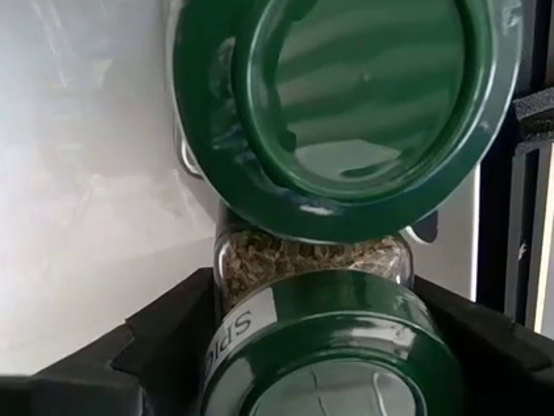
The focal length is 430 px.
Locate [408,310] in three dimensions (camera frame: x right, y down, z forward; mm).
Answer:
(22, 17, 71)

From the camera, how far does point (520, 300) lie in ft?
0.705

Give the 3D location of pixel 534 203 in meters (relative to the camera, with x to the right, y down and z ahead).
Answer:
(0.115, -0.002, 0.193)

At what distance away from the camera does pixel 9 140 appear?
0.469ft

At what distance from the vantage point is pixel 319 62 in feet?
0.182

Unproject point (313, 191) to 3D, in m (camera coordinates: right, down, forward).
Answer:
(0.005, -0.002, 0.061)

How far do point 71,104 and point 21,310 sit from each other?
8.5 centimetres

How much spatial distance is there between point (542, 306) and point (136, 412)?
231mm

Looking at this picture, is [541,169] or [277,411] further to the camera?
[541,169]

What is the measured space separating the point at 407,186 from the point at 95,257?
140 millimetres

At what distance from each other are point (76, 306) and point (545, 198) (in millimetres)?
208

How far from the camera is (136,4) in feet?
0.455

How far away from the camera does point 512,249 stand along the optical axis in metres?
0.201

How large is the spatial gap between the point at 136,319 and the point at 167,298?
0.011m

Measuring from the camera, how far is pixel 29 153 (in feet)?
0.480

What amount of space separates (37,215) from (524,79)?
19.3 cm

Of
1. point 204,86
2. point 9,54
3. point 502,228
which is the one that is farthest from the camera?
point 502,228

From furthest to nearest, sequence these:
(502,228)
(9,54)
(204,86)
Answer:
1. (502,228)
2. (9,54)
3. (204,86)

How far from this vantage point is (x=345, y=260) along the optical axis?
82 millimetres

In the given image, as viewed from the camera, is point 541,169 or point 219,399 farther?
point 541,169

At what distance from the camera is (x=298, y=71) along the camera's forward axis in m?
0.056

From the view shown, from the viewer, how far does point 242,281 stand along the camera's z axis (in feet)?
0.275
